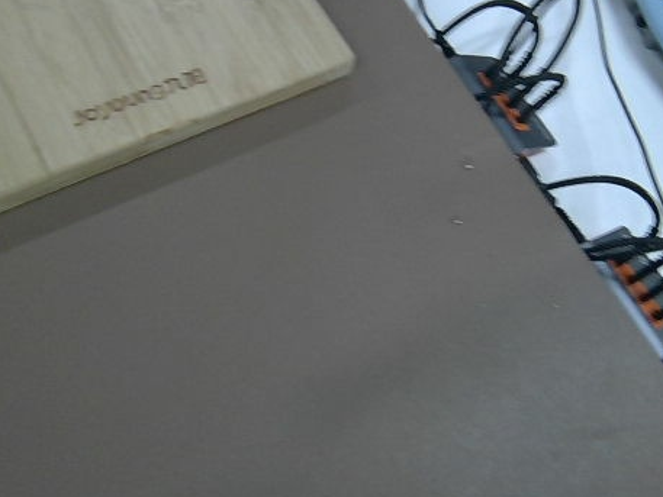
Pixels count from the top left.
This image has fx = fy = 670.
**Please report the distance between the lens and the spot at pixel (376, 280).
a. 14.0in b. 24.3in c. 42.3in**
a. 14.0in

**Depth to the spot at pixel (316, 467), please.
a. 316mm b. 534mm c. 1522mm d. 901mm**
a. 316mm

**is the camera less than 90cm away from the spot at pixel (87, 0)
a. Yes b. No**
a. Yes

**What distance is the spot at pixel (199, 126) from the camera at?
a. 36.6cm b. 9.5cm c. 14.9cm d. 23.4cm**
a. 36.6cm

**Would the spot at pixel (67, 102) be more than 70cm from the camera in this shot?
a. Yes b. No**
b. No

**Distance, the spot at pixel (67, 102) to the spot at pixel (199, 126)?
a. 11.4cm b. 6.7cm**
b. 6.7cm

